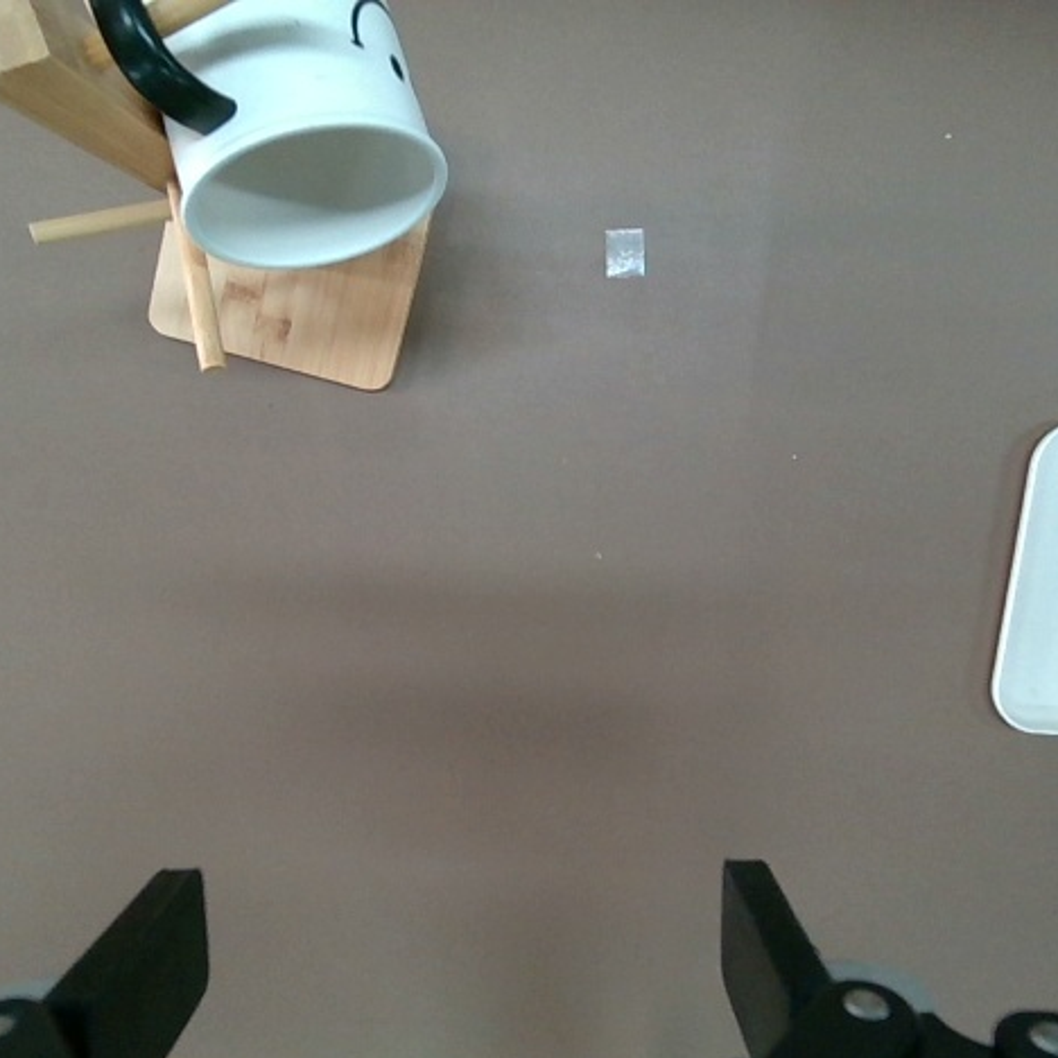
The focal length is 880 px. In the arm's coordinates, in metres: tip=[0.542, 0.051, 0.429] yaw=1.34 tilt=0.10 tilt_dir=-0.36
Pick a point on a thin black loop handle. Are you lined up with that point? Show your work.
Thin black loop handle: pixel (159, 77)
Spot straight below the gripper: (518, 521)
Gap right in the image ~ -0.093 m
Gap up in the image ~ 0.183 m
Image right, in the arm's axes = (cos(yaw), sin(yaw)) = (cos(1.34), sin(1.34)) = (0.229, 0.973)
Image up, in the arm's axes = (-sin(yaw), cos(yaw)) = (-0.973, 0.229)
Move = gap right * image right + gap up * image up = -0.093 * (0.229, 0.973) + 0.183 * (-0.973, 0.229) = (-0.199, -0.049) m
Target = tip + move = (0.542, 0.051) + (-0.199, -0.049) = (0.343, 0.002) m
Length of the move = sqrt((-0.199)**2 + (-0.049)**2) = 0.205 m
Lined up (within 0.02 m)? 0.205 >= 0.02, so no
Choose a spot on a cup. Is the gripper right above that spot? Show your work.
Cup: pixel (308, 159)
Spot straight below the gripper: (518, 521)
Gap right in the image ~ -0.075 m
Gap up in the image ~ 0.183 m
Image right, in the arm's axes = (cos(yaw), sin(yaw)) = (cos(1.34), sin(1.34)) = (0.229, 0.973)
Image up, in the arm's axes = (-sin(yaw), cos(yaw)) = (-0.973, 0.229)
Move = gap right * image right + gap up * image up = -0.075 * (0.229, 0.973) + 0.183 * (-0.973, 0.229) = (-0.195, -0.031) m
Target = tip + move = (0.542, 0.051) + (-0.195, -0.031) = (0.347, 0.020) m
Length of the move = sqrt((-0.195)**2 + (-0.031)**2) = 0.197 m
Lined up (within 0.02 m)? 0.197 >= 0.02, so no
